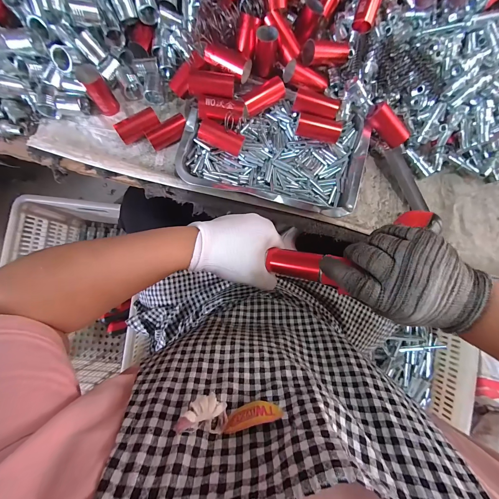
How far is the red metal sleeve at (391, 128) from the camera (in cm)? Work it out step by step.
Edges: (373, 109), (403, 143)
Physical size ≈ 6.4 cm
Size in the image = √((403 − 373)² + (143 − 109)²) = 45 px
Focal length ≈ 240 px
Depth = focal length × physical size / size in the image = 240 × 6.4 / 45 = 34.1 cm
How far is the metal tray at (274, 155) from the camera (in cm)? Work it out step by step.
Edges: (182, 133), (363, 174)
Physical size ≈ 27.0 cm
Size in the image = √((363 − 182)² + (174 − 133)²) = 186 px
Depth = focal length × physical size / size in the image = 240 × 27.0 / 186 = 34.8 cm
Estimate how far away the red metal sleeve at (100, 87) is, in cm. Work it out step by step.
Edges: (80, 64), (115, 114)
Physical size ≈ 8.6 cm
Size in the image = √((115 − 80)² + (114 − 64)²) = 61 px
Depth = focal length × physical size / size in the image = 240 × 8.6 / 61 = 33.8 cm
